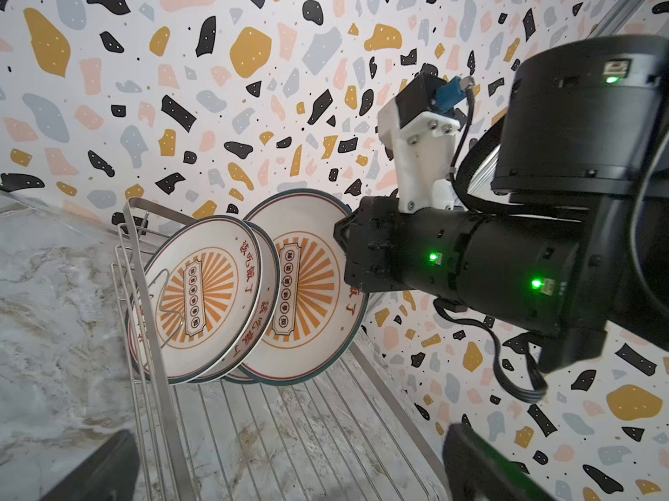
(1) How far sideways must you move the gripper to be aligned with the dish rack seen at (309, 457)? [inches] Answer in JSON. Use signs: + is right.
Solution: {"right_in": 1.1}
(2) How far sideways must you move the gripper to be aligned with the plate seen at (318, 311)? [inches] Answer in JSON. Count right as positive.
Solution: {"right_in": 1.3}
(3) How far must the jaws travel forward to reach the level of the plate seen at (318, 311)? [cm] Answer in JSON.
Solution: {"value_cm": 21.8}
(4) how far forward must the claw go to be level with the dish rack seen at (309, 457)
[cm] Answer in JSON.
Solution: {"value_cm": 19.4}
